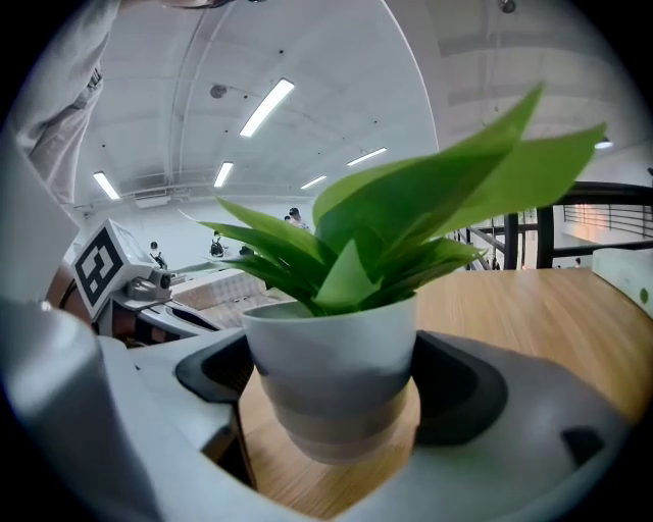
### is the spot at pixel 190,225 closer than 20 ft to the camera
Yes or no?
Yes.

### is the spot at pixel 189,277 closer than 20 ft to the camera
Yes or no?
Yes.

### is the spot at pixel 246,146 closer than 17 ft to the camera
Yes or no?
Yes.

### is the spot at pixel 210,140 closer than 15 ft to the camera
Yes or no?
Yes.

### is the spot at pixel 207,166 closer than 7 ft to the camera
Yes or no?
No.

